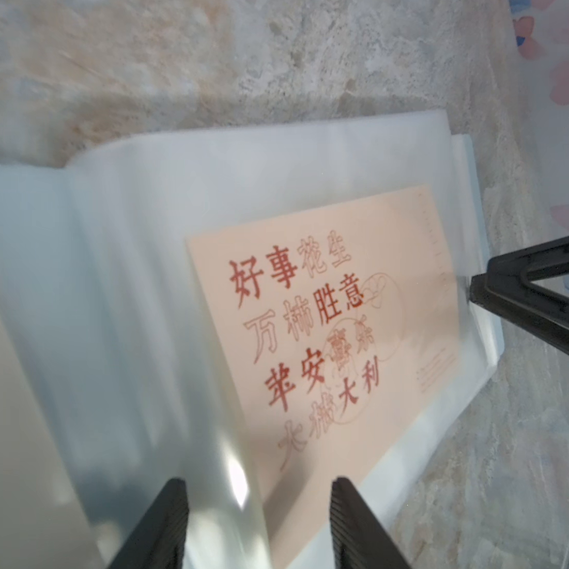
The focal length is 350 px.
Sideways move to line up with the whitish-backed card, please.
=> From here, 2.5 cm right.
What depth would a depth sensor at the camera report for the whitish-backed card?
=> The camera is 12.2 cm from the whitish-backed card.
